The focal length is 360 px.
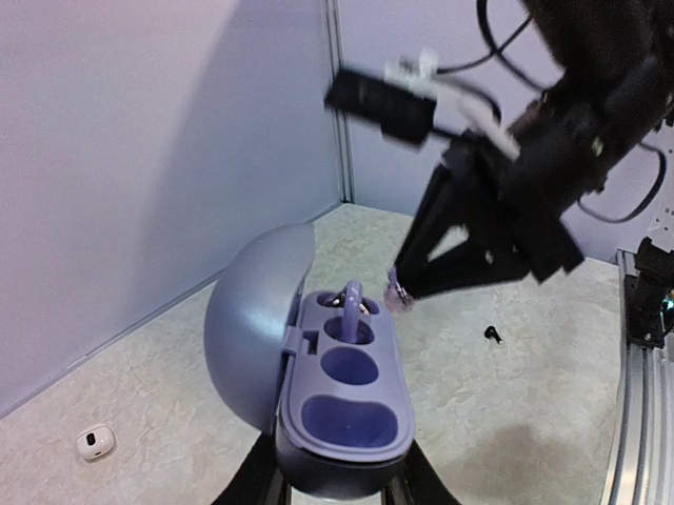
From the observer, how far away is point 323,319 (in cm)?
9.1

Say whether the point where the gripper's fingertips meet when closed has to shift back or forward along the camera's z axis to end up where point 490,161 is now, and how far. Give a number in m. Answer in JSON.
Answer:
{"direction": "forward", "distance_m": 0.069}

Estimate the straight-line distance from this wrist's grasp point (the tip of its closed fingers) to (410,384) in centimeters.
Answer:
36.2

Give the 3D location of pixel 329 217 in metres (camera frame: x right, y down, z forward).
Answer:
(-0.012, -0.076, 0.898)

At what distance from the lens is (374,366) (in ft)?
0.257

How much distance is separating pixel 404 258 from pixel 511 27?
2.187 ft

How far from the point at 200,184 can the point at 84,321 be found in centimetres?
33.4

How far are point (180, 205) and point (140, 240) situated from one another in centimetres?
10.1

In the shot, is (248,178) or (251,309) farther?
(248,178)

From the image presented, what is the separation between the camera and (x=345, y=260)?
2.322ft

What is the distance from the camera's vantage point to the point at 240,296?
0.078 m

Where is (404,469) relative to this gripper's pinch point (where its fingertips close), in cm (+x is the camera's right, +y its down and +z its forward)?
(1.5, -0.5, -2.6)

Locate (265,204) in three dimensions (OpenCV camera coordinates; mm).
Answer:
(-154, -97, 799)

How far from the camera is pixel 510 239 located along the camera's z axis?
16.7 cm

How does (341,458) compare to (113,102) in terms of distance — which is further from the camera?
(113,102)

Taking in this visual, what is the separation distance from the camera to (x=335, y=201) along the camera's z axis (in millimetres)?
1009

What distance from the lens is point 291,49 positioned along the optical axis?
742mm

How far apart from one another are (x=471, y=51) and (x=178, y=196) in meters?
0.668

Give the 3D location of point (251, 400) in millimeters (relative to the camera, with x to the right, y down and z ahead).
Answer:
(-19, 34, 74)

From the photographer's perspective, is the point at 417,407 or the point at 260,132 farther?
the point at 260,132

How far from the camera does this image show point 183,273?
0.660 meters

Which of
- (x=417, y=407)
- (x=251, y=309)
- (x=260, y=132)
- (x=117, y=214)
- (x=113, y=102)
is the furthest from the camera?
(x=260, y=132)

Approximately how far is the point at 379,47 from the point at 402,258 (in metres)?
0.757

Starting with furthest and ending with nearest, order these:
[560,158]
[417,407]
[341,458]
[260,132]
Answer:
[260,132]
[417,407]
[560,158]
[341,458]

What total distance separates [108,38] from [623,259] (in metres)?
1.053

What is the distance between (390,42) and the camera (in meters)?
0.754

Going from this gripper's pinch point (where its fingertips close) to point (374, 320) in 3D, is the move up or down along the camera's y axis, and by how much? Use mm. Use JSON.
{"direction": "up", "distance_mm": 33}
